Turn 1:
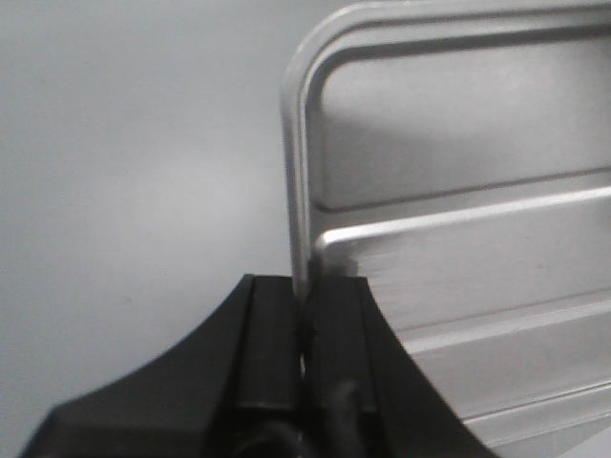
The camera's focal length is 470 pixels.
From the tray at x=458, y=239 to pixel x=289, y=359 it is 8.2 centimetres.
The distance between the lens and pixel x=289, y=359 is 8.8 centimetres.
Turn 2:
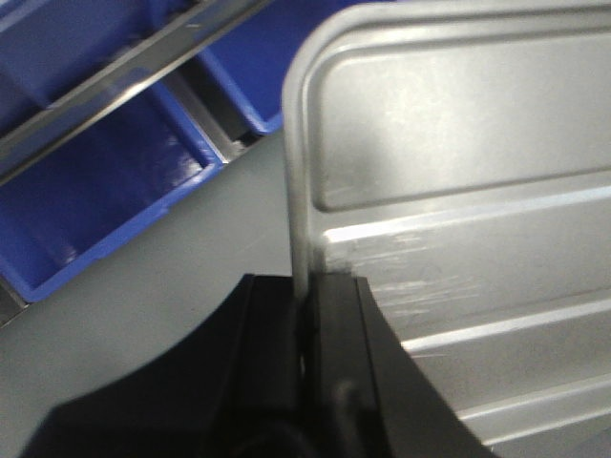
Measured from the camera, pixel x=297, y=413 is 7.4 centimetres away.
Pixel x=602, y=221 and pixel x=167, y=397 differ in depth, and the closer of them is pixel x=167, y=397.
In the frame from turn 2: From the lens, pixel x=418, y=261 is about 14.3 centimetres away.
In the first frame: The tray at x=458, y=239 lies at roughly 14.8 centimetres from the camera.
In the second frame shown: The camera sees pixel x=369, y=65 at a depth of 12.2 centimetres.
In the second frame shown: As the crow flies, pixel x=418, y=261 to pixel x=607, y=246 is 7.1 centimetres.
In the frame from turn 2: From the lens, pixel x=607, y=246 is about 16.1 centimetres away.
